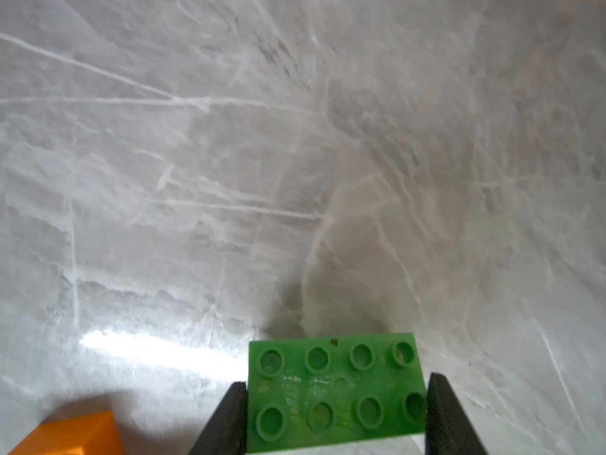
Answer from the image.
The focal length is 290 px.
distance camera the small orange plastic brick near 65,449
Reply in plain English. Roughly 10.9 cm from the viewpoint.
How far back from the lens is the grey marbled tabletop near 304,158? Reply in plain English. The camera is 11.8 cm from the grey marbled tabletop near 304,158.
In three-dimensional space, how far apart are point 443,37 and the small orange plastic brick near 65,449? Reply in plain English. 20.8 cm
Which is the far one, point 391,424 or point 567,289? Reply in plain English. Point 567,289, by depth.
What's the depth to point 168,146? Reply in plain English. I'd say 11.5 cm.
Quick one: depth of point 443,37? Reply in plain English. Estimated at 11.4 cm.
